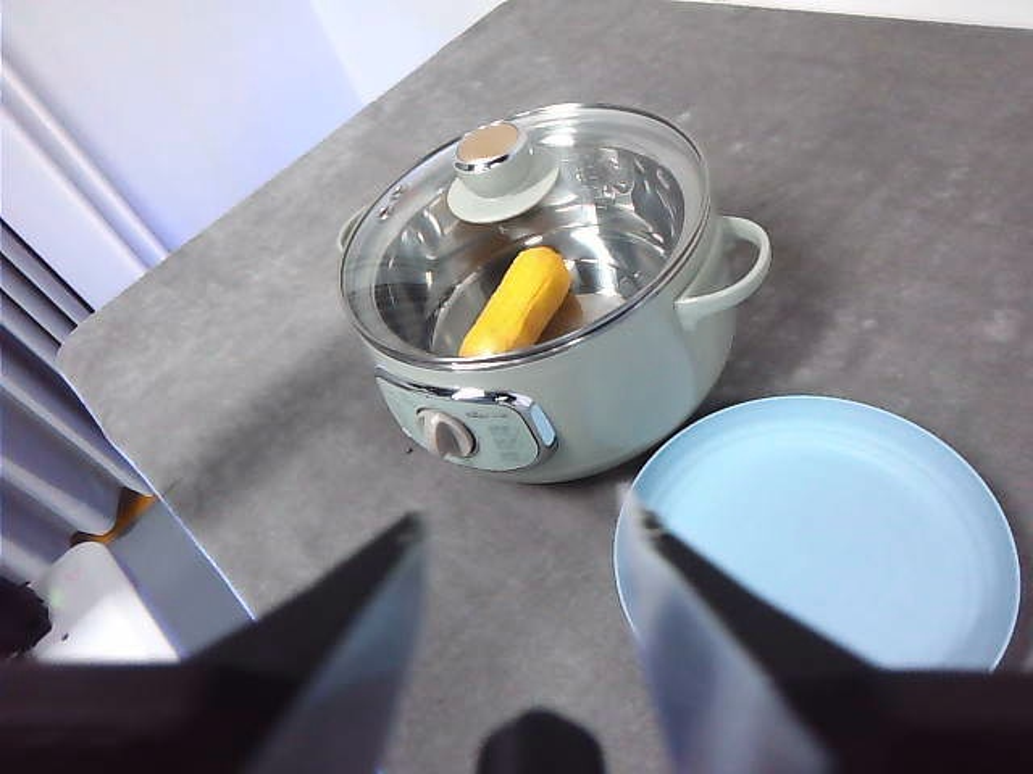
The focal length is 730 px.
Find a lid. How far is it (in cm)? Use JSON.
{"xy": [601, 184], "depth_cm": 52.1}
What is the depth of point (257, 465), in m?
0.583
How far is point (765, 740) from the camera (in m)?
0.071
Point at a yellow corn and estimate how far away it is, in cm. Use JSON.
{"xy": [533, 289], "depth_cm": 49.4}
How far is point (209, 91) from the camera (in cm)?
137.8
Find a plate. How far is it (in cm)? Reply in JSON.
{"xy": [836, 508], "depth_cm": 41.5}
